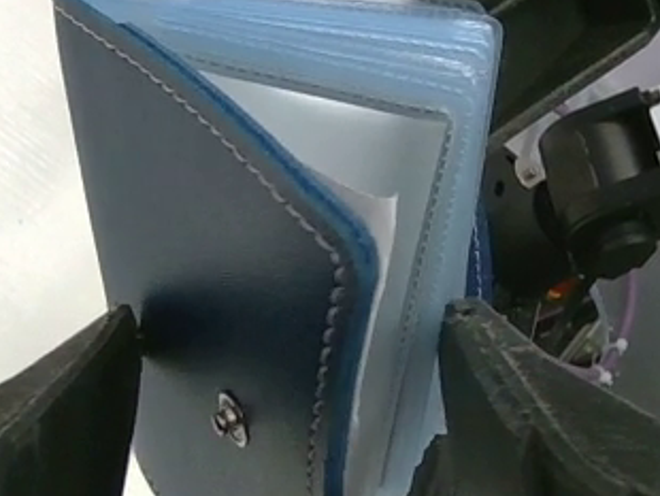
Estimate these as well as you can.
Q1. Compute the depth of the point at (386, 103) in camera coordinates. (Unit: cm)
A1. 11.8

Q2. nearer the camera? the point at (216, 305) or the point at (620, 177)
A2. point at (216, 305)

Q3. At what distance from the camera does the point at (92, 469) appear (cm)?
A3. 10.2

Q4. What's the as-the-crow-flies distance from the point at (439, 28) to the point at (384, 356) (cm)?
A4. 5.0

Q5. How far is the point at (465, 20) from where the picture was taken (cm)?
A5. 12.4

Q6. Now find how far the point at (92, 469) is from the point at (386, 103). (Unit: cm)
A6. 6.2

